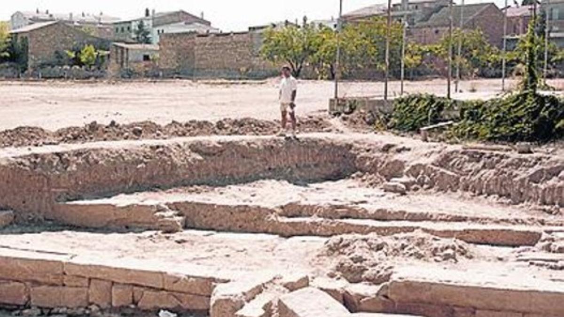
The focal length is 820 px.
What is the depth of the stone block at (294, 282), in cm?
853.1
